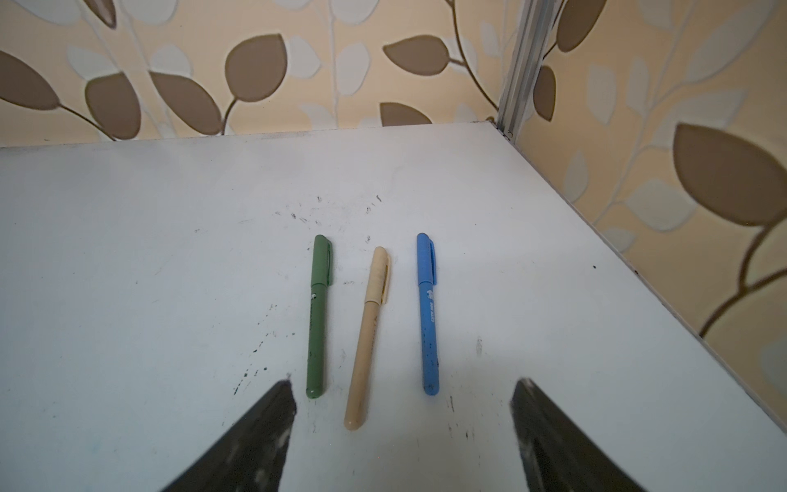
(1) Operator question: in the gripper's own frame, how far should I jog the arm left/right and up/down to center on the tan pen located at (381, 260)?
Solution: left: 1.7 centimetres, down: 4.1 centimetres
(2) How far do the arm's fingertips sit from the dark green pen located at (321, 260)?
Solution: 16.7 centimetres
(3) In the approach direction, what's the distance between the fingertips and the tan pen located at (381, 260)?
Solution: 15.4 centimetres
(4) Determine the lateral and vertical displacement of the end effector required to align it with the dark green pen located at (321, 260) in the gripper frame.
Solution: left: 7.0 centimetres, down: 3.7 centimetres
